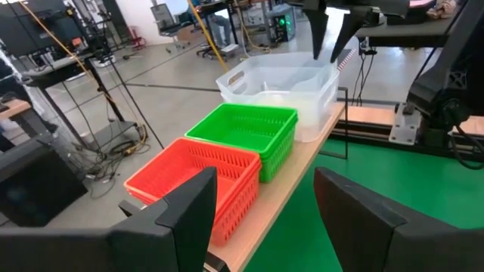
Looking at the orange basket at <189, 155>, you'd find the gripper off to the right in this shot.
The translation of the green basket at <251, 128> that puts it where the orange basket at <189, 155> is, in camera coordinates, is 9.9 cm to the left, 4.5 cm down and 4.5 cm back.
